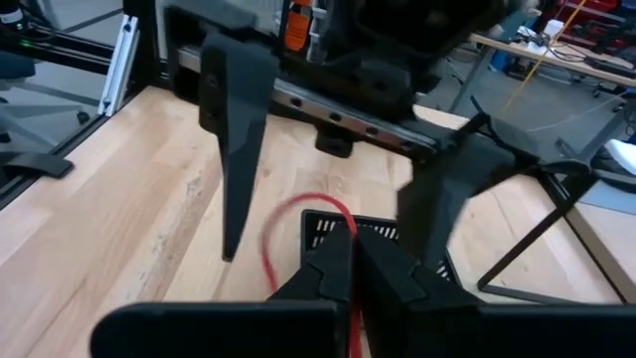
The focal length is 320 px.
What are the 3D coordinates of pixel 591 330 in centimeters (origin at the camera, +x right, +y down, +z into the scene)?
(3.0, 1.6, 3.5)

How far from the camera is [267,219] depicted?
37.6 centimetres

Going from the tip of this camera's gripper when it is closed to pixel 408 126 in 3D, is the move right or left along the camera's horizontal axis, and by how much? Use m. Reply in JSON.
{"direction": "right", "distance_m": 0.033}

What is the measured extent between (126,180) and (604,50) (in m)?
2.99

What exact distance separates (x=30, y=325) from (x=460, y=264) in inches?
16.58

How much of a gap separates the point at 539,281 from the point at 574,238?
14.4 centimetres

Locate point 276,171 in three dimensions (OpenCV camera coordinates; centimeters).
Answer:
(-5.8, -1.1, 44.3)

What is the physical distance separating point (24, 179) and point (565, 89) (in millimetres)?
4127

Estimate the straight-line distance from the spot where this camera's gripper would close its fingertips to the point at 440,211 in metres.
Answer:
0.04

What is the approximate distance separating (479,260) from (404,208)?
12.14 inches

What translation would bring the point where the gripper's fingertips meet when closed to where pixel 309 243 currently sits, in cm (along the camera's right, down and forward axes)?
(-2.0, 4.6, 21.9)

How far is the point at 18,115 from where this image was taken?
1.42 meters

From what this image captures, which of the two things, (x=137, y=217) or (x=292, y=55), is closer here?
(x=292, y=55)

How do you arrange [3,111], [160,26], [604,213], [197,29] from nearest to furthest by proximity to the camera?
[197,29], [604,213], [160,26], [3,111]

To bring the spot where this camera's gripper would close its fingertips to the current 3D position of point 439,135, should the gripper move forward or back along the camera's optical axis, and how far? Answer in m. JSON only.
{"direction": "forward", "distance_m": 0.046}

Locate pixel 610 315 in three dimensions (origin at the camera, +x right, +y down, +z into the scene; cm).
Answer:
(3.1, 1.5, 3.4)

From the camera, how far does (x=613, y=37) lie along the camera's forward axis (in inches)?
88.09

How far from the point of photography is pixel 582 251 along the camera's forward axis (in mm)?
461

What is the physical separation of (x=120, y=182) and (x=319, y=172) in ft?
0.81

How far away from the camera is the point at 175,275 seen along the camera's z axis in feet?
0.98

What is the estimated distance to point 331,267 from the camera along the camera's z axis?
0.236 ft

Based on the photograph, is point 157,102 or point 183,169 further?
point 157,102

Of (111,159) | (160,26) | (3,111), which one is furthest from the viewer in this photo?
(3,111)

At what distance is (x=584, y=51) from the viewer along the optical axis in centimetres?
212.6

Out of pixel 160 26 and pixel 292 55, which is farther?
pixel 160 26

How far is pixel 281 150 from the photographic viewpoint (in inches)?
18.90

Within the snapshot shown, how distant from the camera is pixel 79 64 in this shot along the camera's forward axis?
1.706ft
